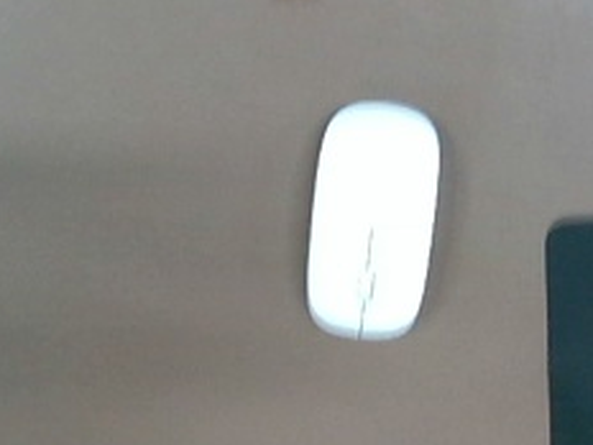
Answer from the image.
[request] Find the true width of the white oval mouse. (in inches) Tell me briefly.
[reply] 2.3 inches or so.
[request] length the white oval mouse please
(in inches) Tell me briefly.
[reply] Approximately 4.6 inches.
[request] How far back from the lens is the white oval mouse, in inches? Tell me briefly.
[reply] 18.7 inches.
